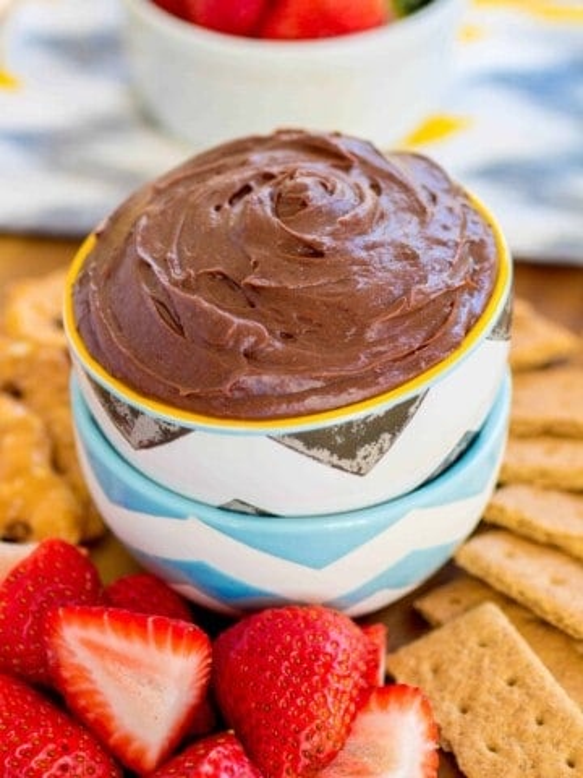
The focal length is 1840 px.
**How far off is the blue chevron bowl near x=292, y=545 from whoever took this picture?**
50.1 cm

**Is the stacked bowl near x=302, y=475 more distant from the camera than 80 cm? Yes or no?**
no

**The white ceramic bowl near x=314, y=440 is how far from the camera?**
47.6 cm

